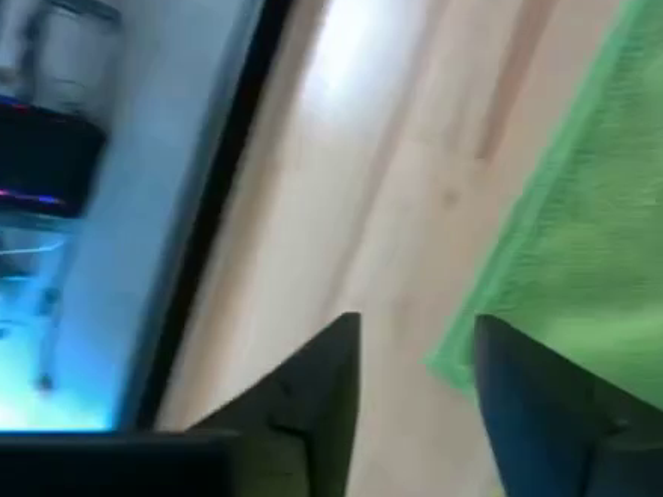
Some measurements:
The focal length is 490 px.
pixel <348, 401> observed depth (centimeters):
8.3
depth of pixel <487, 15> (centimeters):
16.9
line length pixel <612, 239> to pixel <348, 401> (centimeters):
9.6
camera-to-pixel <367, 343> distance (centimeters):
19.0
